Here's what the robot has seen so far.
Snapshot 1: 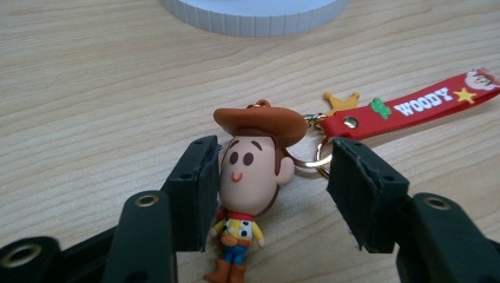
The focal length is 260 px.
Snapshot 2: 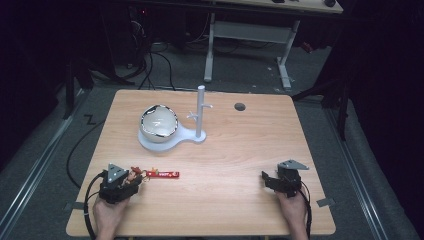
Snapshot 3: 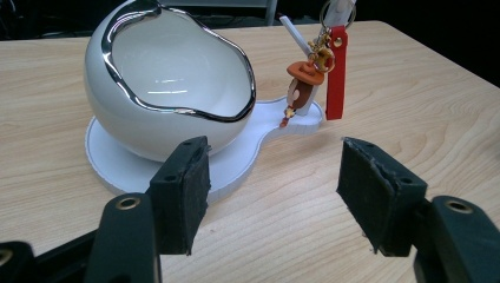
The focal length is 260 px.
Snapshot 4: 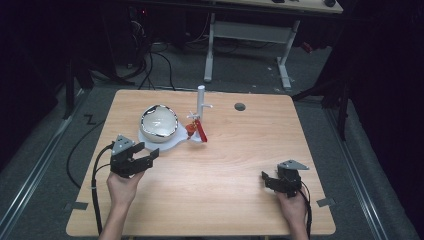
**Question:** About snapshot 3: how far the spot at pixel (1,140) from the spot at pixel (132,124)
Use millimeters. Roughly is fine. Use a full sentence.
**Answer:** The actual distance between the spot at pixel (1,140) and the spot at pixel (132,124) is close to 168 millimetres.

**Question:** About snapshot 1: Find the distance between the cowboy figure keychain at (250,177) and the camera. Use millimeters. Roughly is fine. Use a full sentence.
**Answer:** The estimated depth of the cowboy figure keychain at (250,177) from the camera is 87 millimetres.

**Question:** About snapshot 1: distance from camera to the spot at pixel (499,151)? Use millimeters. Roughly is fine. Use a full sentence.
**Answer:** Judging by eye, the spot at pixel (499,151) is 132 millimetres from the camera.

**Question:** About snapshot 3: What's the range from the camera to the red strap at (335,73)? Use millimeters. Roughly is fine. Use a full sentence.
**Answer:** From where the picture was taken, the red strap at (335,73) is about 255 millimetres away.

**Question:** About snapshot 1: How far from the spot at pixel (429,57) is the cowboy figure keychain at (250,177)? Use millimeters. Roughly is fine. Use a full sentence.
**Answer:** Measured in 3D, the distance from the cowboy figure keychain at (250,177) to the spot at pixel (429,57) is 163 millimetres.

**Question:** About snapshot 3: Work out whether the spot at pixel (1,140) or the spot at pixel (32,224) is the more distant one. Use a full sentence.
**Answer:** Checking the spot at pixel (1,140) against the spot at pixel (32,224), the farther from the camera turns out to be the spot at pixel (1,140).

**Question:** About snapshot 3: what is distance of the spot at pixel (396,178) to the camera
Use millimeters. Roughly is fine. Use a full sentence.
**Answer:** The spot at pixel (396,178) has a depth from the camera of 72 millimetres.

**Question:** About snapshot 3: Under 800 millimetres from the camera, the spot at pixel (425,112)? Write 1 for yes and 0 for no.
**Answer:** 1

